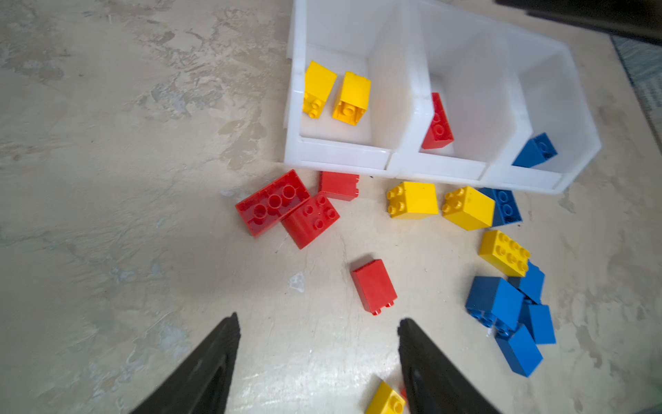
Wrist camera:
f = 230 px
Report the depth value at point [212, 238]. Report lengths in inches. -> About 8.3 in
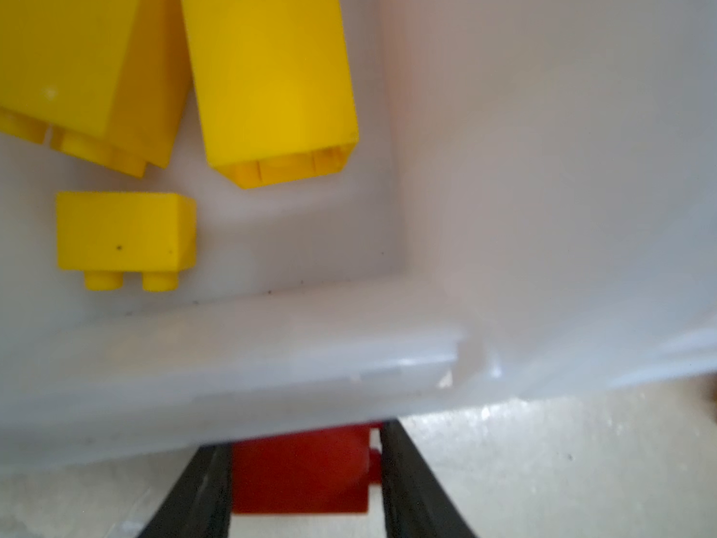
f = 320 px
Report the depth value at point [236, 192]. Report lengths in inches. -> About 3.7 in
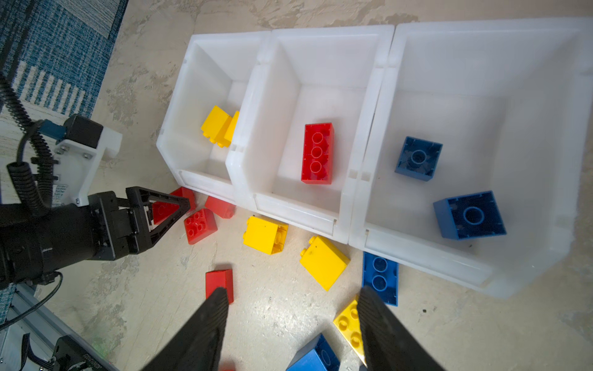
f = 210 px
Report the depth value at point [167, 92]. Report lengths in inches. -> About 15.4 in
